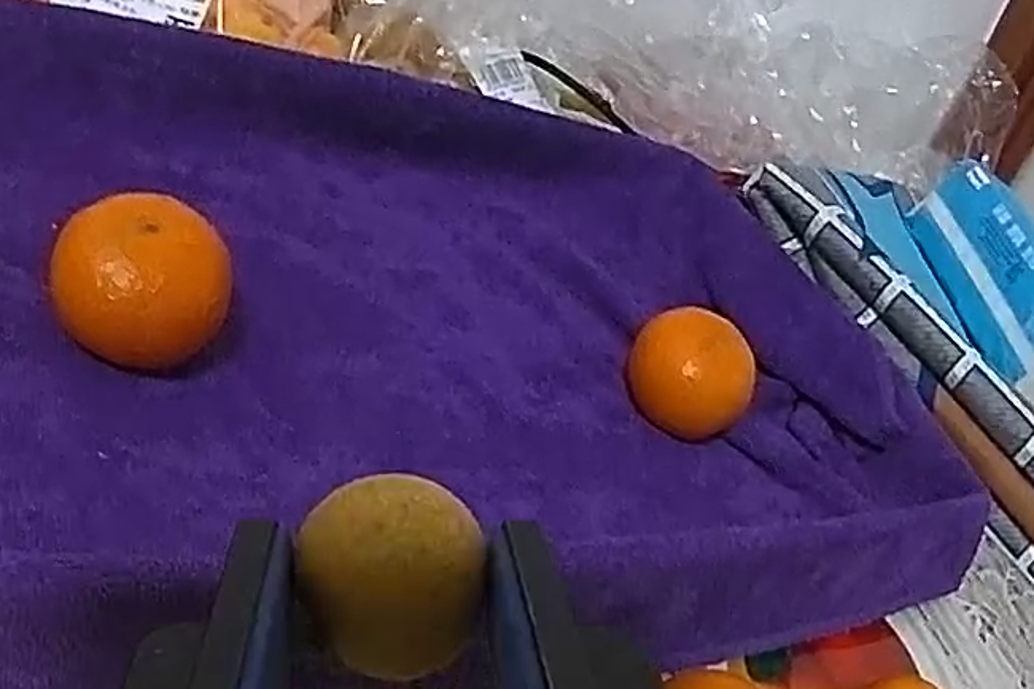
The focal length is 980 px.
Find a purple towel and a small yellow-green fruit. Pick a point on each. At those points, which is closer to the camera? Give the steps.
Purple towel: at (404, 215), depth: about 33.2 cm
Small yellow-green fruit: at (392, 573), depth: about 11.2 cm
Depths: 11.2 < 33.2
Closer to the camera: small yellow-green fruit
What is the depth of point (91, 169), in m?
0.28
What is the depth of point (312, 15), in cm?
37.8
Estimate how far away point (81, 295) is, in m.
0.21
